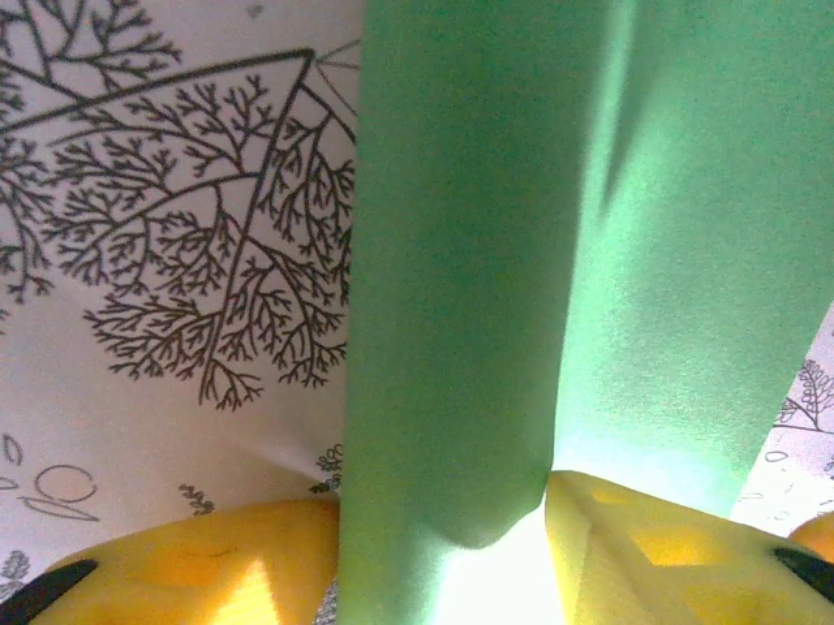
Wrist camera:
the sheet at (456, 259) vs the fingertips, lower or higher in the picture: higher
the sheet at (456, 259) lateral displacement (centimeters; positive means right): 0.3
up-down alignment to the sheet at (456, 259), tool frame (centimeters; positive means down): -4.9
